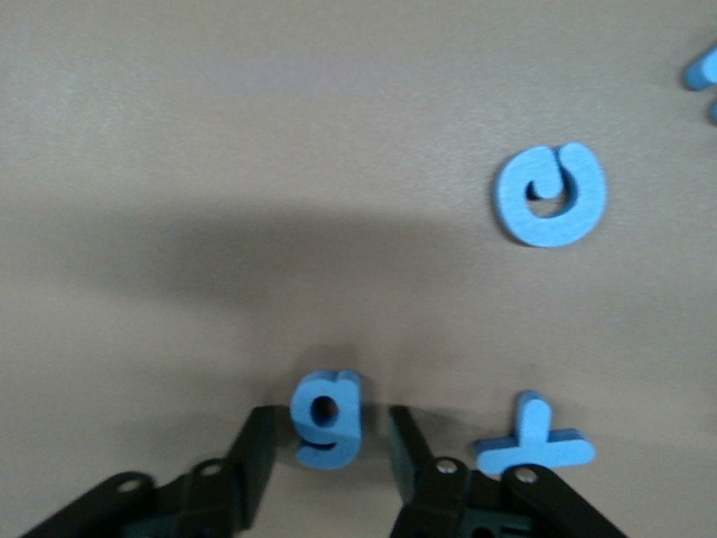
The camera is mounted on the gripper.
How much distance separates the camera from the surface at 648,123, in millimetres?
about 131 millimetres
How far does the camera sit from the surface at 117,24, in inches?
about 5.5 inches
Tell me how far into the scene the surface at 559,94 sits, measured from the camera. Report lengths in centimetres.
about 13.2 centimetres
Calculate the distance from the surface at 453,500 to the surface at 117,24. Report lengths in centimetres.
about 17.1 centimetres
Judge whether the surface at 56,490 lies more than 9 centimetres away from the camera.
yes
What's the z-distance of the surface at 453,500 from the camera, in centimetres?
about 10.0 centimetres
